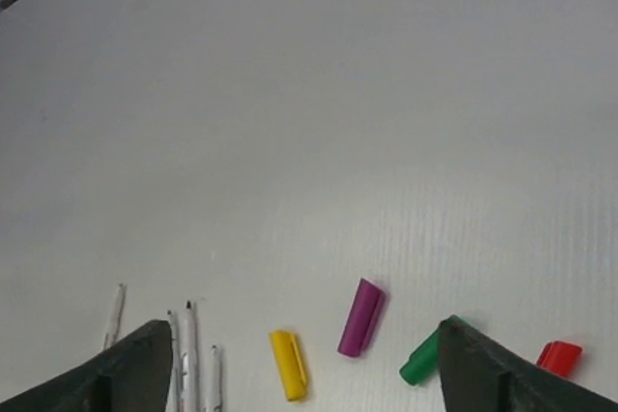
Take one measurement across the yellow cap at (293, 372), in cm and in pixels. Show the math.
Physical span ~ 4.2 cm
Edges: (281, 329), (301, 401)
Span in the image = sqrt((301 - 281)**2 + (401 - 329)**2) = 75 px
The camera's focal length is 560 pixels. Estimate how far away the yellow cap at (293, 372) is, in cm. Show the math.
Distance = focal length * physical span / span in the image = 560 * 4.2 / 75 = 31.4 cm
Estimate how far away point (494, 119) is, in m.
0.286
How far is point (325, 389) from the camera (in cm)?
30.6
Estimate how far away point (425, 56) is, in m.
0.323
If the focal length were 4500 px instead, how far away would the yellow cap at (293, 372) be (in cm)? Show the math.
Distance = focal length * physical span / span in the image = 4500 * 4.2 / 75 = 252.0 cm
